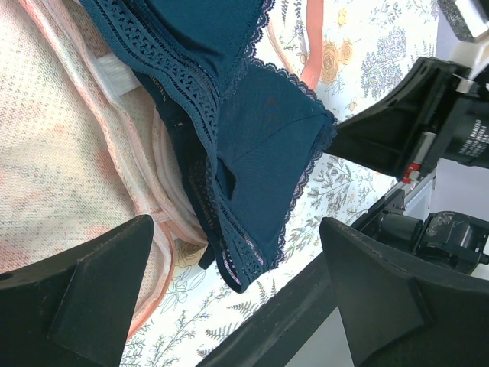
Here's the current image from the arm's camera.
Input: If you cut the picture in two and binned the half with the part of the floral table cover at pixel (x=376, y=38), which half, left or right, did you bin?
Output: right
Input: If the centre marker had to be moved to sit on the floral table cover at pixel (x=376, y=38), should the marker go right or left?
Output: right
